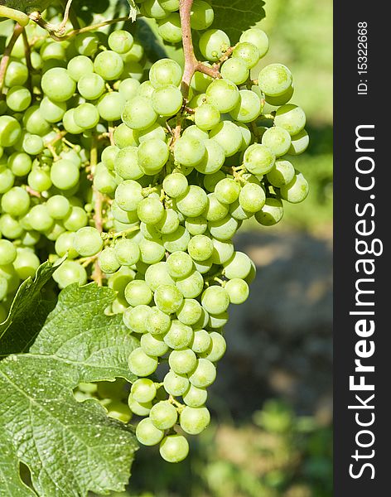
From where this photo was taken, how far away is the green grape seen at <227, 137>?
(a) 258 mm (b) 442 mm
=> (b)
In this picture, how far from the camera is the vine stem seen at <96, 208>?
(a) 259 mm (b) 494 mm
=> (b)
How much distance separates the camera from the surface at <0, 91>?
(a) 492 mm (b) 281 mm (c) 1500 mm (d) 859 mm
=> (a)
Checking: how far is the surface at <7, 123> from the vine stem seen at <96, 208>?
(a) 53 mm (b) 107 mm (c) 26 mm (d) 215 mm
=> (a)
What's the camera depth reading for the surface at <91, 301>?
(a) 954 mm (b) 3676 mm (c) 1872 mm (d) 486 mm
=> (d)
